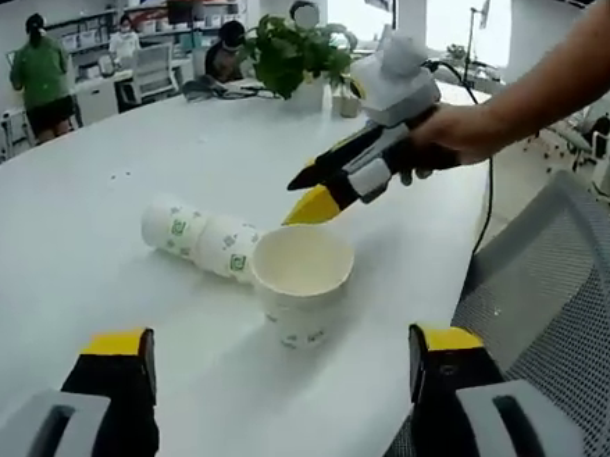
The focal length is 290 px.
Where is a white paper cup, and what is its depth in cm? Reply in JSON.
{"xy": [227, 242], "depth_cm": 29.2}
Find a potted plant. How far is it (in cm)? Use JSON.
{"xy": [292, 57], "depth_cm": 73.4}
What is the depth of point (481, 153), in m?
0.23
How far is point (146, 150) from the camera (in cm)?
66.8
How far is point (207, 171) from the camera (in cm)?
55.3
